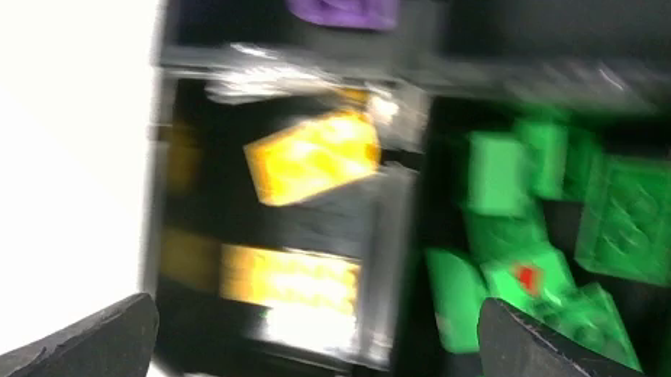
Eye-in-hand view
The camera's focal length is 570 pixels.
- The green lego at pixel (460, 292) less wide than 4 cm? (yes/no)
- Yes
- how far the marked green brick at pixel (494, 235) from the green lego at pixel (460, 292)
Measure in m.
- 0.033 m
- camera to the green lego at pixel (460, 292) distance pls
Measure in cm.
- 26.1 cm
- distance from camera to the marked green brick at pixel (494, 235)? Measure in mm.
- 269 mm
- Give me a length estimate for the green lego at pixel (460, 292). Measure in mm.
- 46 mm
